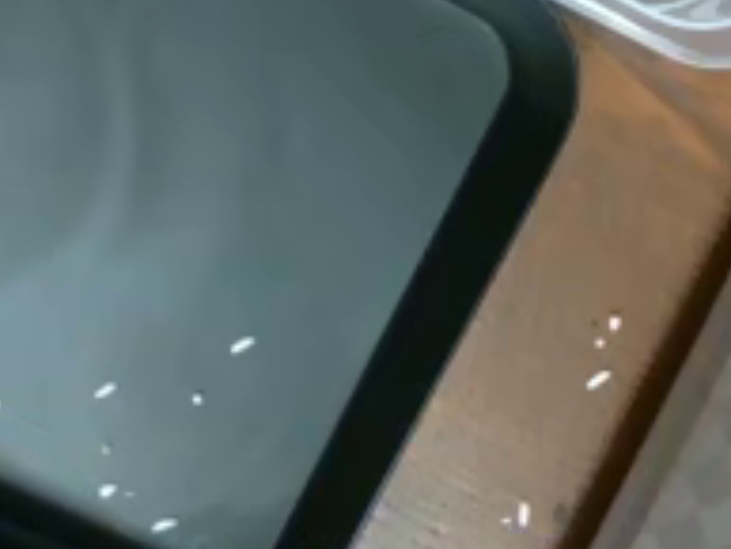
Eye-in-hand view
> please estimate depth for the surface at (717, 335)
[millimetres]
~316 millimetres
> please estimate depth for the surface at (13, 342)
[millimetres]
~314 millimetres
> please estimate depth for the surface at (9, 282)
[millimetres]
~310 millimetres
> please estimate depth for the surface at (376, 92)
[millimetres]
~301 millimetres
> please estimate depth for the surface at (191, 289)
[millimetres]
~311 millimetres
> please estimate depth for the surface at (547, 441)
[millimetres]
~324 millimetres
